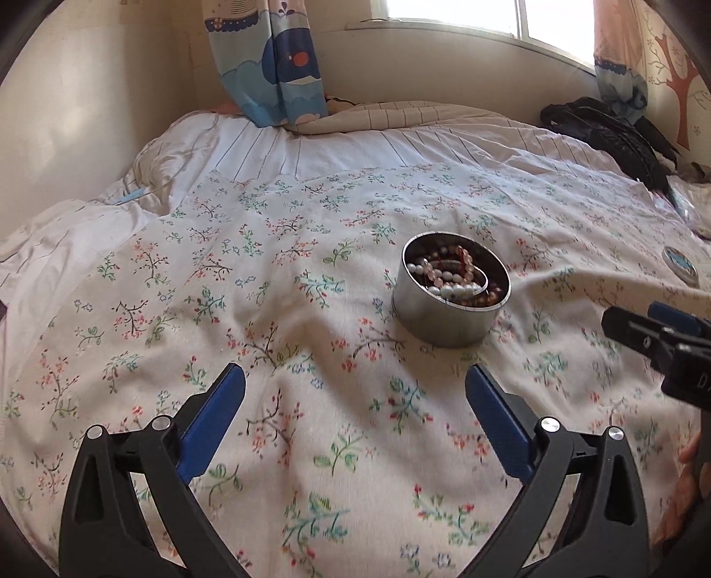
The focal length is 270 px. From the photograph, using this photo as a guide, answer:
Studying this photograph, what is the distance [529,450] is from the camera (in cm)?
5.6

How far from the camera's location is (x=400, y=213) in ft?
1.104

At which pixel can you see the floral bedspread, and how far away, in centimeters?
(289, 311), 23.5 centimeters

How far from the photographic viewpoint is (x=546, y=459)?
0.155 ft

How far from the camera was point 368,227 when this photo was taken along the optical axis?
32.0 cm

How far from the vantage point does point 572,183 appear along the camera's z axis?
0.431 meters

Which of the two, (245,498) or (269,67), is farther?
(269,67)

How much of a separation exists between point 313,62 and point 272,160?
0.451 metres

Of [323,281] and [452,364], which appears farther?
[323,281]

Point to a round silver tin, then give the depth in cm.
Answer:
(449, 323), 19.4 cm

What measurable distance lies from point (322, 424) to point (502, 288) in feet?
0.576

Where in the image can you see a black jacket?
(613, 134)

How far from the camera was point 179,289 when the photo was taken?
0.887 ft

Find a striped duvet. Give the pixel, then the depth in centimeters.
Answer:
[400,134], 67.8 centimeters

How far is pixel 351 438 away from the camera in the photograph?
0.511 ft

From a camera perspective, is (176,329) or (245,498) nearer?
(245,498)

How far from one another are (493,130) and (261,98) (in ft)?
2.356

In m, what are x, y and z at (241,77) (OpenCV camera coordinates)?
(-0.349, -0.667, 0.615)

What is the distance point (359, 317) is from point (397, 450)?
0.358ft

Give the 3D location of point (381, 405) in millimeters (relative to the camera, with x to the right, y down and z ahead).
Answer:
(19, 77, 169)

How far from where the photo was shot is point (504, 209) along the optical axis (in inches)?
13.47
